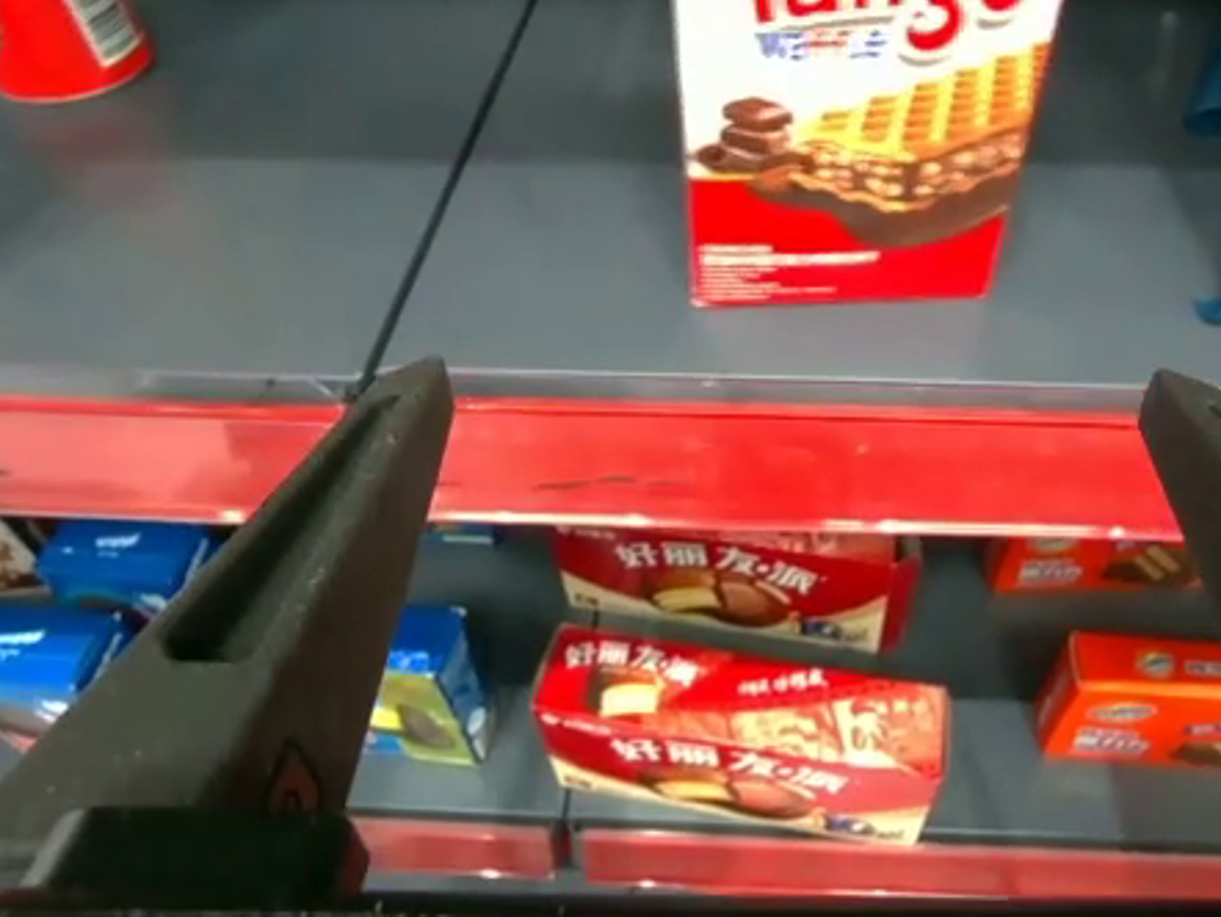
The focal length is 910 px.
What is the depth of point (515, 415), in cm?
28.4
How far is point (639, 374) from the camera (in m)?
0.291
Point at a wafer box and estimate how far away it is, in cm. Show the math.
Location: (868, 103)
Edge pixels: (683, 116), (1034, 116)
Apparent span = 1034 - 683 = 351 px
Physical span ~ 10.3 cm
Depth = focal length * physical span / apparent span = 910 * 10.3 / 351 = 26.7 cm
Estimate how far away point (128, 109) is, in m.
0.401
